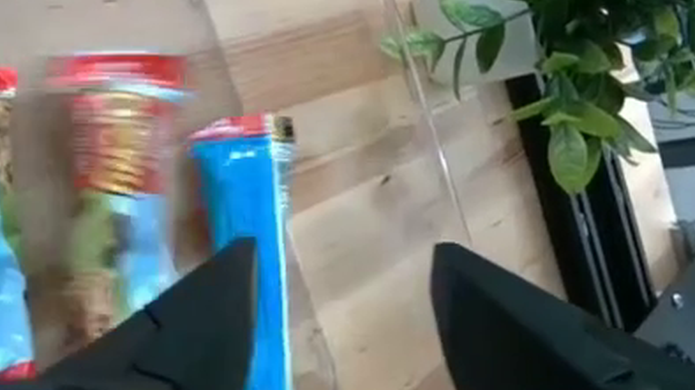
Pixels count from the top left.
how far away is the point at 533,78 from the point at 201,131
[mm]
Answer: About 211 millimeters.
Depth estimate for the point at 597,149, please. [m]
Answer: About 0.248 meters.
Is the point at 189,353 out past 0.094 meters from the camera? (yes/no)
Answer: No.
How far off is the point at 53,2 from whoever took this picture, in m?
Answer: About 0.187 meters.
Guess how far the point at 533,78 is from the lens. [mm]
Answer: About 340 millimeters.
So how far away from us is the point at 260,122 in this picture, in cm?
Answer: About 21.2 centimeters.
